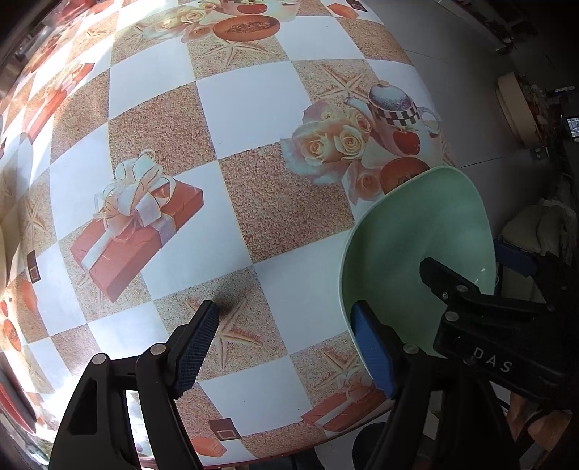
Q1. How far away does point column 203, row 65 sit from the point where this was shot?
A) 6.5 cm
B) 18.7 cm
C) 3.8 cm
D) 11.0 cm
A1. D) 11.0 cm

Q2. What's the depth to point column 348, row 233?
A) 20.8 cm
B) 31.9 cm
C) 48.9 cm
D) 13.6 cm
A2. D) 13.6 cm

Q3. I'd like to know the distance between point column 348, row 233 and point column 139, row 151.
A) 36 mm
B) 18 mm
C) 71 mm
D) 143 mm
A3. D) 143 mm

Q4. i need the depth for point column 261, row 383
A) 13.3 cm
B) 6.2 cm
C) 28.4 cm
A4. A) 13.3 cm

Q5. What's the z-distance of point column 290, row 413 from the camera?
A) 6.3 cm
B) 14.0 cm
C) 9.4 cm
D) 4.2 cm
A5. B) 14.0 cm

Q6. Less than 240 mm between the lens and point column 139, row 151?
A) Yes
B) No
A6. A) Yes

